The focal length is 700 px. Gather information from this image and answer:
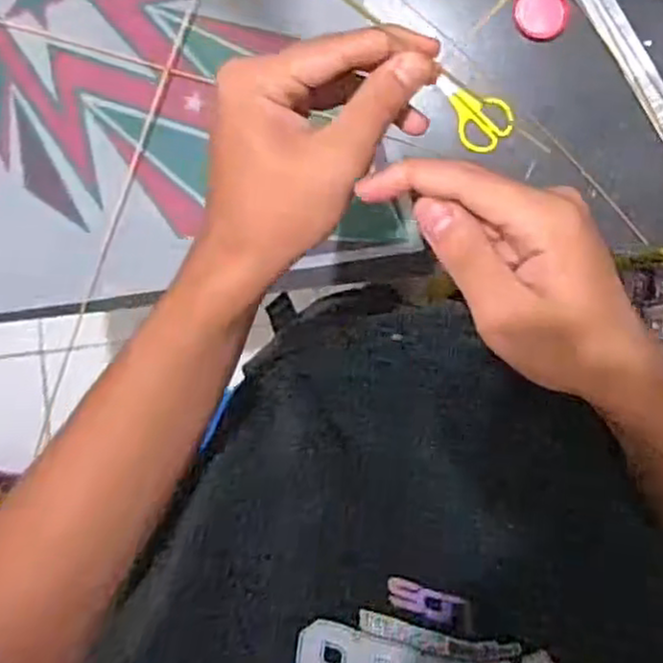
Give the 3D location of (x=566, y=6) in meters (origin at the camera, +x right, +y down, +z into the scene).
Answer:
(0.215, -0.301, 0.575)

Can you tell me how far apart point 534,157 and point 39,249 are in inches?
19.54

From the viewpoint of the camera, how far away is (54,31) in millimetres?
656

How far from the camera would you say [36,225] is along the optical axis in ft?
2.553

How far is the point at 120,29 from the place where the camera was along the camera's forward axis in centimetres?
64.9

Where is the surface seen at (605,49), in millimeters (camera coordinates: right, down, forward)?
(256, -264, 584)

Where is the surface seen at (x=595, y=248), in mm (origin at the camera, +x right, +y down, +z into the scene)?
(116, -35, 291)

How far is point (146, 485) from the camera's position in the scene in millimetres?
366

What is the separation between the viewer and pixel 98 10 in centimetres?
65.3

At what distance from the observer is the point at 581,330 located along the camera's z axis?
298 millimetres

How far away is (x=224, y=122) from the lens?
1.019 ft

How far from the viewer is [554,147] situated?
2.028ft

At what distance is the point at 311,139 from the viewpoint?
1.016 ft
